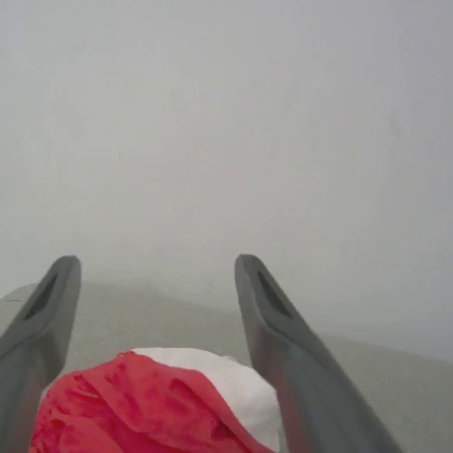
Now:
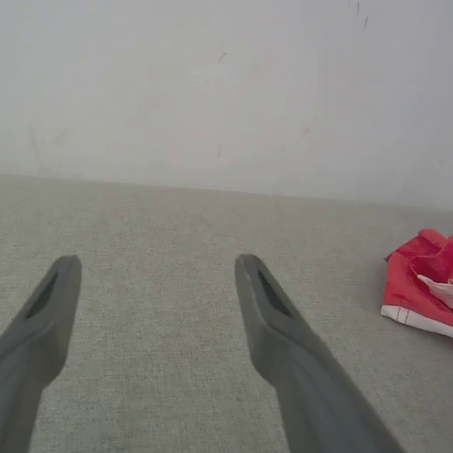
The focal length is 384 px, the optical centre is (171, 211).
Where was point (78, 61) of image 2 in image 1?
[314, 210]
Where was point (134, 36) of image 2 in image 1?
[375, 193]
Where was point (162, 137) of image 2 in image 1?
[385, 286]
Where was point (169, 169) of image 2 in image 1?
[386, 318]
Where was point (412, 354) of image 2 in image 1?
out of view
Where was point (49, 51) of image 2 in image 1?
[288, 200]
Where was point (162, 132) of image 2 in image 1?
[385, 282]
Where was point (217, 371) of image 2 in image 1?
out of view
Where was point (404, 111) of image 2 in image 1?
out of view
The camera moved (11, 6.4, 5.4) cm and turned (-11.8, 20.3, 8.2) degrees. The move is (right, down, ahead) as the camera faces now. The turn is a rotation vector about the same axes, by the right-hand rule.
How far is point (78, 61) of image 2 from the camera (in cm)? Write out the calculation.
In image 1: (314, 210)
Lens distortion: small
Corrected for the turn = (314, 210) rotated by (11.8, -20.3, -8.2) degrees = (166, 122)
Parallax in x = 166 - 78 = 88 px
Pixels from centre = 166 - 171 = -5 px
Depth = (focal length * move right - pixels from centre * move ahead) / parallax = (384 * 11 - (-5) * 5.4) / 88 = (4224 - (-27)) / 88 = 4251 / 88 = 48.3 cm
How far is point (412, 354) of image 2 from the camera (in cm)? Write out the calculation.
In image 1: out of view, so can't triangulate
Depth by eye: about 24.2 cm
